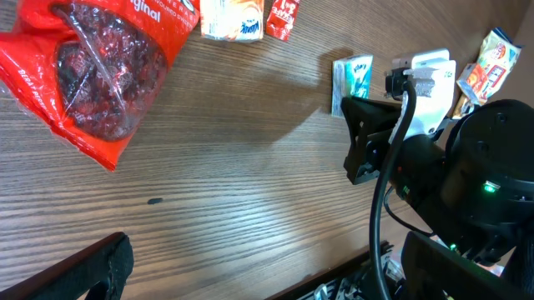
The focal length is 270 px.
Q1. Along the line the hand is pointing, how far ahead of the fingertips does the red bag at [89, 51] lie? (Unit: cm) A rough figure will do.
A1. Approx. 7 centimetres.

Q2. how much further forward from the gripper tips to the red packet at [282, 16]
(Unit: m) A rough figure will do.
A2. About 0.22 metres along the axis.

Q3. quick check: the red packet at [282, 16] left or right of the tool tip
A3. Right, as far as I can tell.

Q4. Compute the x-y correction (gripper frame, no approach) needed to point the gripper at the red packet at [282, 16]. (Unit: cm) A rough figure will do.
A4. You'd move 1 centimetre to the right and 7 centimetres up.

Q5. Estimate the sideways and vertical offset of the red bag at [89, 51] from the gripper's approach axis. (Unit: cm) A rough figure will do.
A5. The alignment correction needed for the red bag at [89, 51] in the gripper's frame is 9 centimetres to the left and 6 centimetres up.

